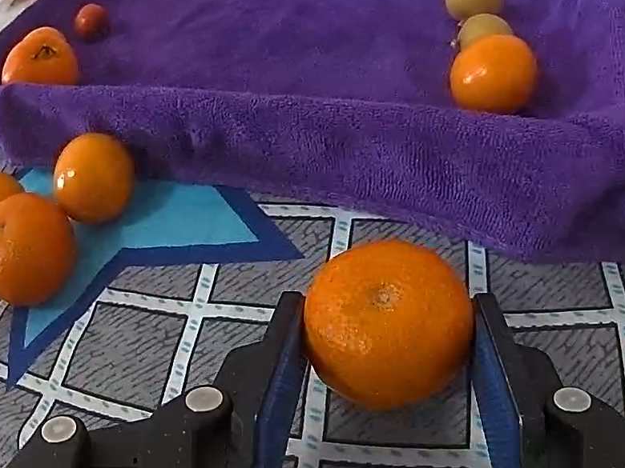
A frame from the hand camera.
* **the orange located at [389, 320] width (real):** 38 millimetres
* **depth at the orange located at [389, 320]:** 101 millimetres
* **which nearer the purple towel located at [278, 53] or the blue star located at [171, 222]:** the blue star
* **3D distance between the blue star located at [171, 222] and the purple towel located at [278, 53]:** 99 millimetres
